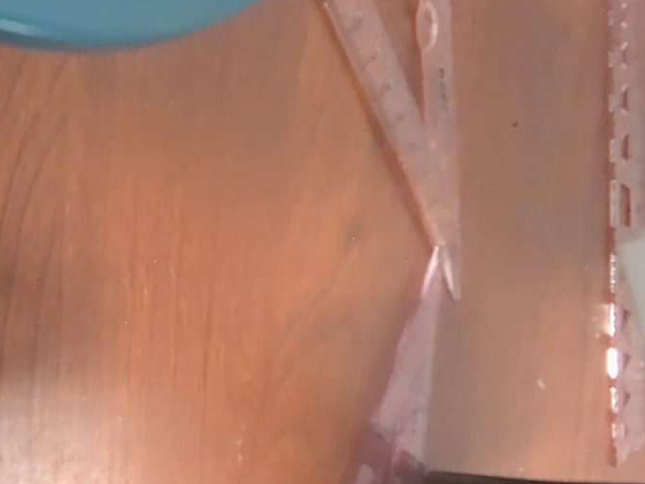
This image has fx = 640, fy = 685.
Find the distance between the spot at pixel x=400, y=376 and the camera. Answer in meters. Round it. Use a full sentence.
From the lens, the spot at pixel x=400, y=376 is about 0.22m away.

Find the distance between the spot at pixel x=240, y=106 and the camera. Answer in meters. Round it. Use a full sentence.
From the lens, the spot at pixel x=240, y=106 is about 0.16m away.

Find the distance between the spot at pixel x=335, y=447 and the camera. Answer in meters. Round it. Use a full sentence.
From the lens, the spot at pixel x=335, y=447 is about 0.20m away.

